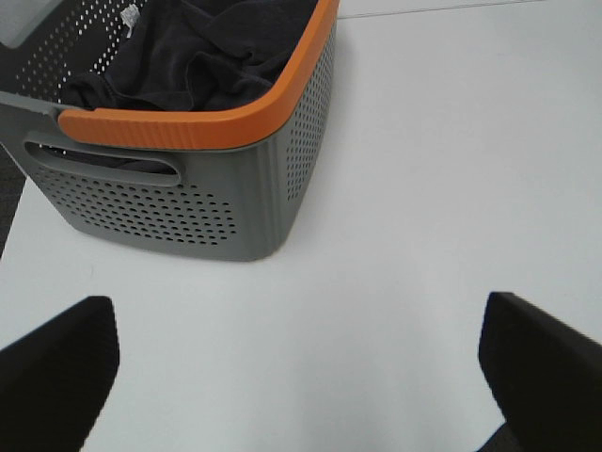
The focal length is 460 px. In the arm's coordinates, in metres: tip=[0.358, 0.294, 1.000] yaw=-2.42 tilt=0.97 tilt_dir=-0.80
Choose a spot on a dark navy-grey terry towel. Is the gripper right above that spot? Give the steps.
Dark navy-grey terry towel: at (202, 56)
Spot straight below the gripper: below the image
Error right in the image ≈ -0.106 m
Error up in the image ≈ 0.343 m
Image right, in the arm's axes = (cos(yaw), sin(yaw)) = (cos(-2.42), sin(-2.42)) = (-0.751, -0.661)
Image up, in the arm's axes = (-sin(yaw), cos(yaw)) = (0.661, -0.751)
Move = error right × image right + error up × image up = -0.106 × (-0.751, -0.661) + 0.343 × (0.661, -0.751) = (0.306, -0.188) m
Goal = tip + move = (0.358, 0.294) + (0.306, -0.188) = (0.664, 0.106) m
Length of the move = √(0.306² + (-0.188)²) = 0.359 m
Lined up (within 0.02 m)? 0.359 ≥ 0.02, so no
